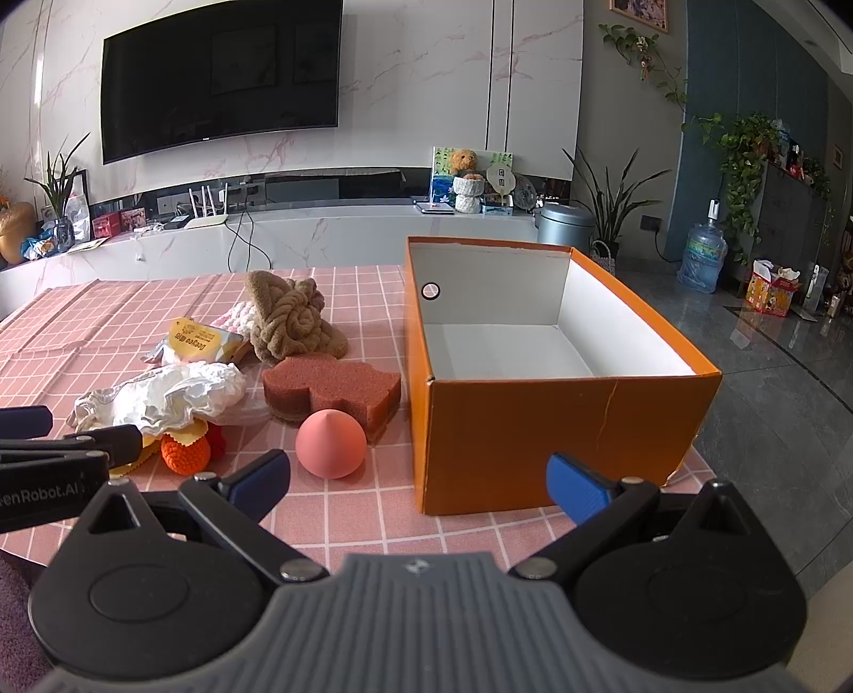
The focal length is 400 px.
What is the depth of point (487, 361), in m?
0.44
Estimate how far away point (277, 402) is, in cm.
32.5
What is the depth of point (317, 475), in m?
0.29
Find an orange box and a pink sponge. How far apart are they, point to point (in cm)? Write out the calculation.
Orange box: pixel (533, 437), depth ≈ 22.4 cm
Pink sponge: pixel (331, 443), depth ≈ 25.8 cm
Difference across the image ≈ 12.6 cm
Depth difference = 25.8 − 22.4 = 3.4 cm
Distance = √(difference across the image² + depth difference²) = √(12.6² + 3.4²) = 13.1 cm
